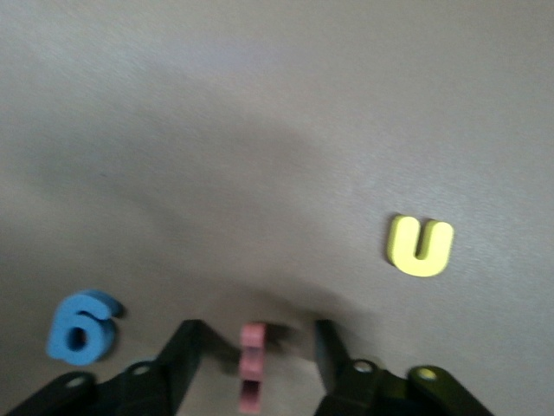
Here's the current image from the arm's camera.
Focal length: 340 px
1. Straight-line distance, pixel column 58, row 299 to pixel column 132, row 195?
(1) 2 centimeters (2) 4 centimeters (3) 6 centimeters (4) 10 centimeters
(3) 6 centimeters
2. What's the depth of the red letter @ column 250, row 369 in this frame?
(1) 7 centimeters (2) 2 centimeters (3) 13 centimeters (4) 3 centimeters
(3) 13 centimeters
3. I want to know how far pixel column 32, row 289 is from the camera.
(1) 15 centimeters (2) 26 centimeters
(1) 15 centimeters
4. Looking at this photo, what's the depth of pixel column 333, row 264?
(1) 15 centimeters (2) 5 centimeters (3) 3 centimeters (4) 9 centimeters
(1) 15 centimeters
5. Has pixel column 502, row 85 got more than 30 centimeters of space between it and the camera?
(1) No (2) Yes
(1) No
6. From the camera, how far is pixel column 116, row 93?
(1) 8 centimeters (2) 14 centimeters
(2) 14 centimeters
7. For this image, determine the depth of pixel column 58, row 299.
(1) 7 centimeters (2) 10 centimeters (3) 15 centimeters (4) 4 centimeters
(3) 15 centimeters
